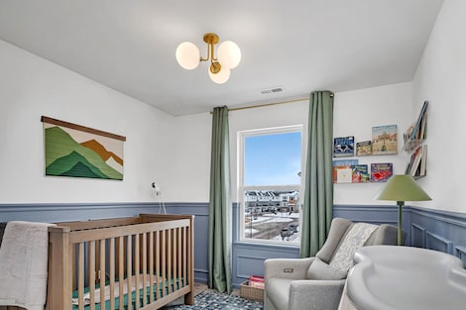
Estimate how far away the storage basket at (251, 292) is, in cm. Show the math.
Endpoints: (239, 291), (264, 291)
Physical size ≈ 26.3 cm
Apparent size = 264 − 239 = 25 px
Focal length ≈ 280 px
Distance = focal length × physical size ÷ apparent size = 280 × 26.3 ÷ 25 = 294.6 cm
